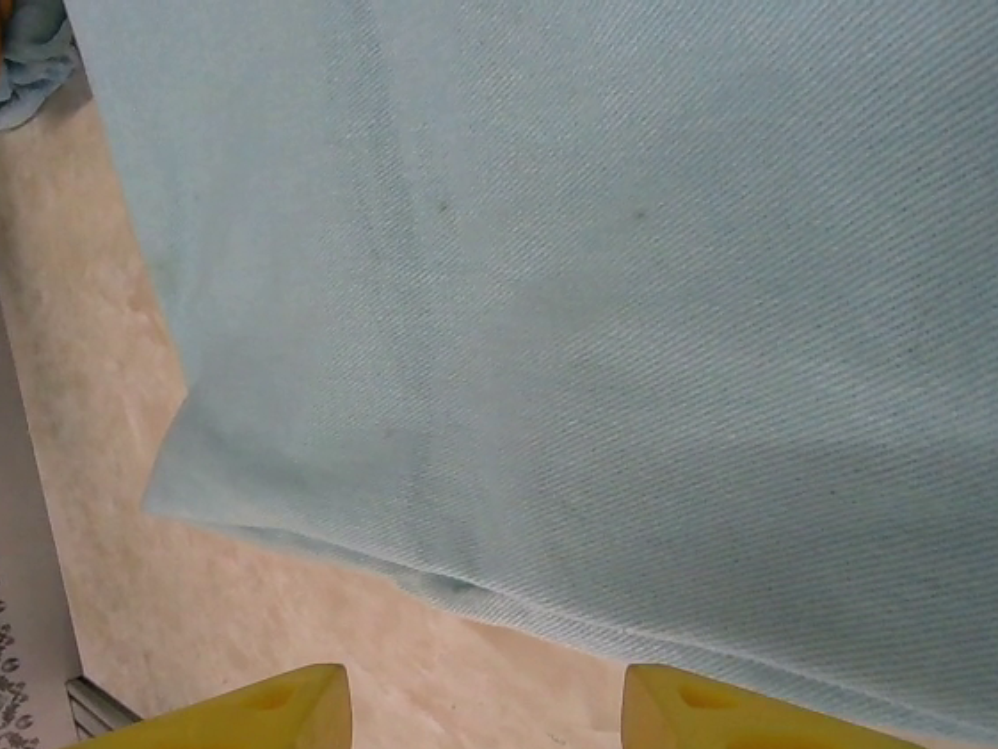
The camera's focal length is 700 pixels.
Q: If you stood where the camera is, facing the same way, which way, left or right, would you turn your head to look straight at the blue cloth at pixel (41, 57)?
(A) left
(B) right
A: A
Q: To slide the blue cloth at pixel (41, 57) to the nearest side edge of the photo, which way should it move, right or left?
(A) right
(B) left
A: B
